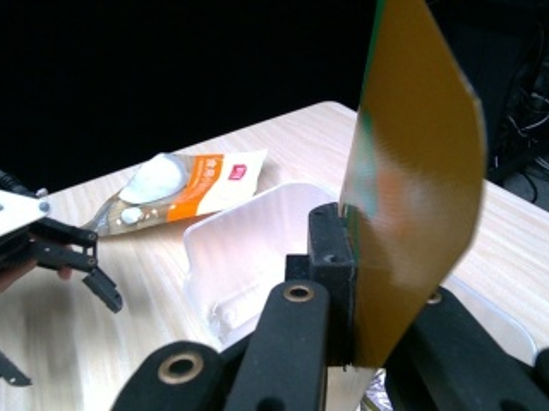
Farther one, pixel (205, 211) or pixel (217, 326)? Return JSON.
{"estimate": "pixel (205, 211)"}
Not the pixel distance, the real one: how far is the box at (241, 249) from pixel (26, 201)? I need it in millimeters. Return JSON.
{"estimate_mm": 166}
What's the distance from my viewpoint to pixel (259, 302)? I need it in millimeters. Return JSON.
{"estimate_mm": 352}
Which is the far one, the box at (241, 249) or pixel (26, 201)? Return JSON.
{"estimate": "box at (241, 249)"}
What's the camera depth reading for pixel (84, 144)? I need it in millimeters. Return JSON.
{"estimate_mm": 806}
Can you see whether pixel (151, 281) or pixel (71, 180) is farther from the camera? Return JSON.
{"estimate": "pixel (71, 180)"}
